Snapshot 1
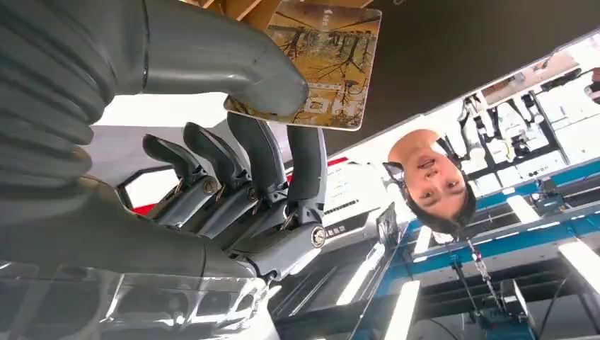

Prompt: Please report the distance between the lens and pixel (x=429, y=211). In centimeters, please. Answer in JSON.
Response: {"answer_cm": 77.8}

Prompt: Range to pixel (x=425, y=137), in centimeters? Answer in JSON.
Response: {"answer_cm": 84.9}

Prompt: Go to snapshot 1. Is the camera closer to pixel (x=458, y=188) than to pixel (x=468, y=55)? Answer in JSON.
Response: {"answer": false}

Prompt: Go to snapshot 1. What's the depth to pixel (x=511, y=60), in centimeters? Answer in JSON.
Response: {"answer_cm": 24.4}

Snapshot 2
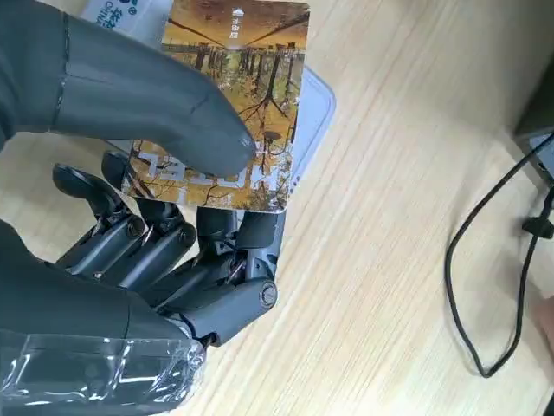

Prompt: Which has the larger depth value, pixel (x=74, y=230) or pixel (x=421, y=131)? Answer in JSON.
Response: {"answer": "pixel (x=421, y=131)"}

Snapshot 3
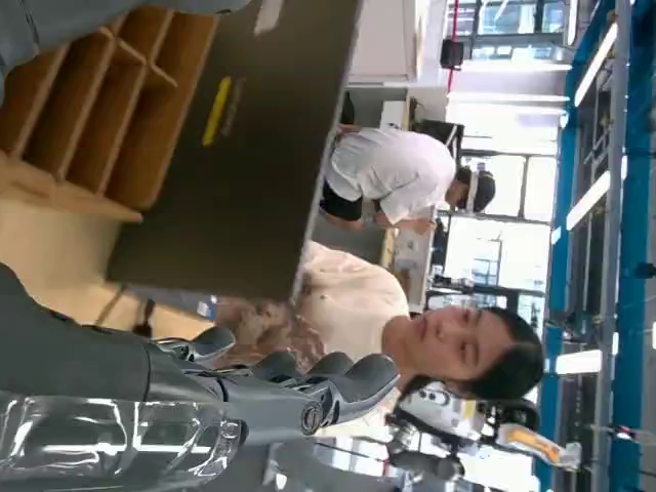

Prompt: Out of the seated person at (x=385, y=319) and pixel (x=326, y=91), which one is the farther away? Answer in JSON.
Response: {"answer": "seated person at (x=385, y=319)"}

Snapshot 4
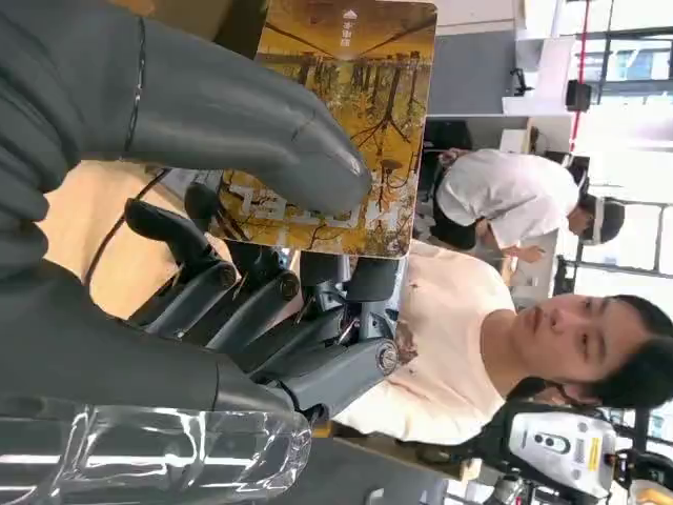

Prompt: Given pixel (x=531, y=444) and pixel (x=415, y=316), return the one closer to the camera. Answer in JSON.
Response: {"answer": "pixel (x=415, y=316)"}

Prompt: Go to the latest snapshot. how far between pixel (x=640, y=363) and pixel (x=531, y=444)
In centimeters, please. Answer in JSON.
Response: {"answer_cm": 125.6}

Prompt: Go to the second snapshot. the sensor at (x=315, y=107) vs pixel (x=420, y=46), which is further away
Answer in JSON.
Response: {"answer": "pixel (x=420, y=46)"}

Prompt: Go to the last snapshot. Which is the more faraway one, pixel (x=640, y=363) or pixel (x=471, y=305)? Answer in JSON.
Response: {"answer": "pixel (x=471, y=305)"}

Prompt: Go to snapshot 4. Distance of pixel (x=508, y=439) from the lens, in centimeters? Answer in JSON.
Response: {"answer_cm": 175.1}

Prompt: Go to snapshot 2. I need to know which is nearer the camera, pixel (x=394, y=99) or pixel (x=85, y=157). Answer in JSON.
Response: {"answer": "pixel (x=85, y=157)"}

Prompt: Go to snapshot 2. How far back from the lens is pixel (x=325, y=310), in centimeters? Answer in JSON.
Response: {"answer_cm": 25.1}

